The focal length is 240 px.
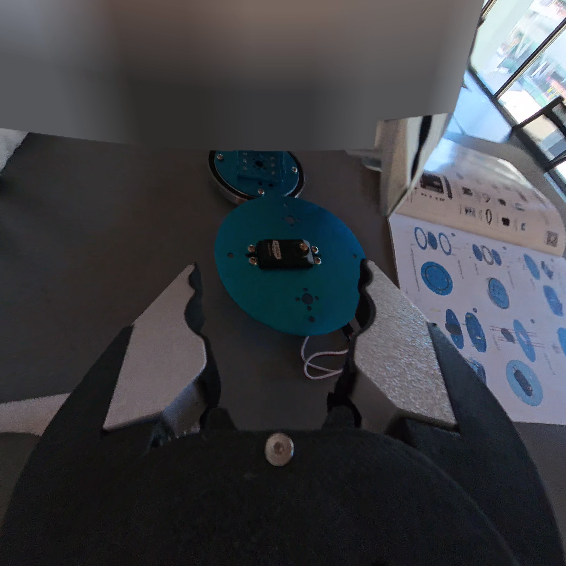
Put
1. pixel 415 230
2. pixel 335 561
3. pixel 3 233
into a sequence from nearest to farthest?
1. pixel 335 561
2. pixel 3 233
3. pixel 415 230

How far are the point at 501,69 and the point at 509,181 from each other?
178.42 inches

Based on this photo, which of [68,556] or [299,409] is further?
[299,409]

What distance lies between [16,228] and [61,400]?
0.126 metres

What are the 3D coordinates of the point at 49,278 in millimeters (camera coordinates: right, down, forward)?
(-154, -4, 160)

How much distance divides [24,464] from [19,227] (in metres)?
0.147

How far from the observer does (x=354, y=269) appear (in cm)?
19.1

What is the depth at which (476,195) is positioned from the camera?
32.0 centimetres

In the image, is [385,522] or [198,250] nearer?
[385,522]

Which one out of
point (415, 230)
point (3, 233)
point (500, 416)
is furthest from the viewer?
point (415, 230)

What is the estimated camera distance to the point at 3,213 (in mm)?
169

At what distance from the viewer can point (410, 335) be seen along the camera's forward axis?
0.271 ft

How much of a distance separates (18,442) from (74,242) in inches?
4.78

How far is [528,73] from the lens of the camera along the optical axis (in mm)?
2822

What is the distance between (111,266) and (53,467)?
15.2 centimetres

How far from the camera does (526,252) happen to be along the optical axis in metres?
0.318

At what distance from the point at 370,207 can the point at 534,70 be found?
4.462 meters

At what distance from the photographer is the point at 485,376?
0.220 m

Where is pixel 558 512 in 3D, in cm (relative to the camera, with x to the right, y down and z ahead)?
(20.9, 17.3, 18.3)

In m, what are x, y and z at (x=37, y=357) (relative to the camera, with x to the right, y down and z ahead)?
(-0.142, 0.043, 0.141)

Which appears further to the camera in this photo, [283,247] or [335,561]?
[283,247]

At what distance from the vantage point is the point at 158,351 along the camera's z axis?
77 millimetres

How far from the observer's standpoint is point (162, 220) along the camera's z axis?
199 millimetres
